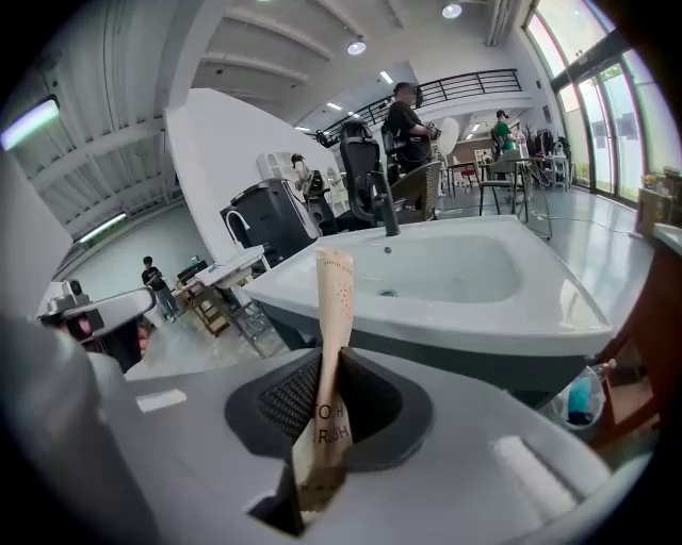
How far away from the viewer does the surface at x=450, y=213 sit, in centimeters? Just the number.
201.8
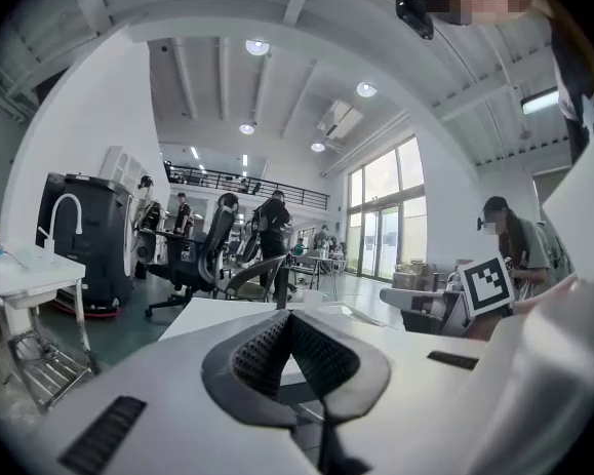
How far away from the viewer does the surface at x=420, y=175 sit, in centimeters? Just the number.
351.2
